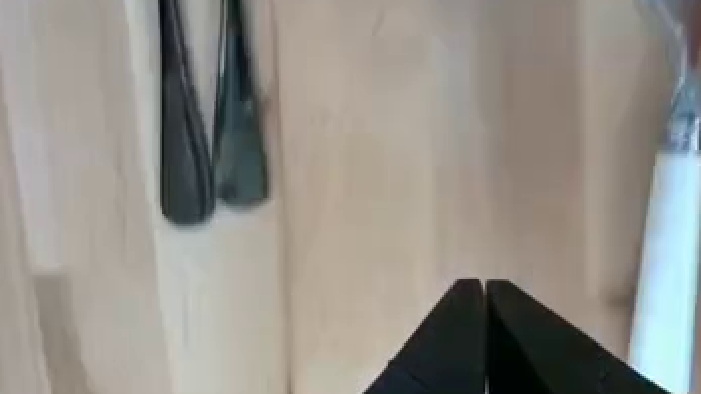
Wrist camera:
### How far would I have to move to get from the white-handled fork at pixel (679, 146) to the point at (508, 69) in a straight line? Give it in cm. Format: JSON
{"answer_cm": 5.3}

### Depth to the white-handled fork at pixel (679, 146), please. Give it in cm. Format: JSON
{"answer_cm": 17.4}

### Depth check: is the point at (192, 59) in front of the point at (665, 154) from the camera's point of view? Format: JSON
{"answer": false}

### At what distance from the camera does the point at (348, 45) appear? Give it in cm. Format: JSON
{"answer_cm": 19.7}

### Compute the depth of the point at (403, 306) in camera coordinates. Give it in cm. Format: JSON
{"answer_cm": 20.5}

### is the camera less than 10 centimeters away from the point at (142, 21)
Format: JSON
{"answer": false}

